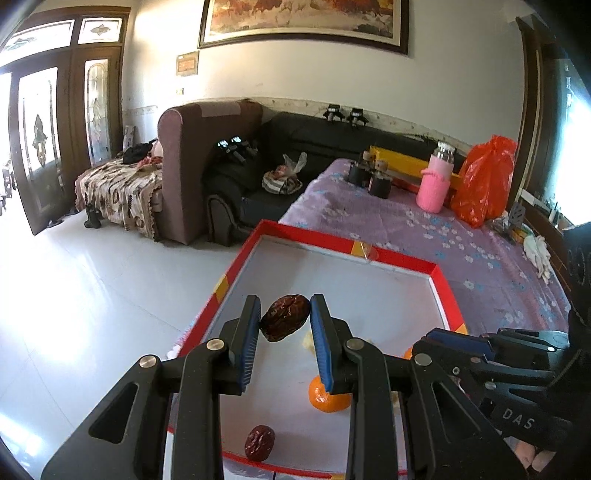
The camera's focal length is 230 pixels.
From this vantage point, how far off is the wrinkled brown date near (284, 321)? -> 11.1 centimeters.
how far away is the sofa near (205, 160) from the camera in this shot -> 129.5 centimeters.
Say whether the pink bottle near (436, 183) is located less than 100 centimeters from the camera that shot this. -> Yes.
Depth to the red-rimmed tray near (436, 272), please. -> 26.9 centimeters.
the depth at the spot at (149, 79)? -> 186.2 centimeters.
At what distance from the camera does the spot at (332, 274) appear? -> 27.1 centimeters.
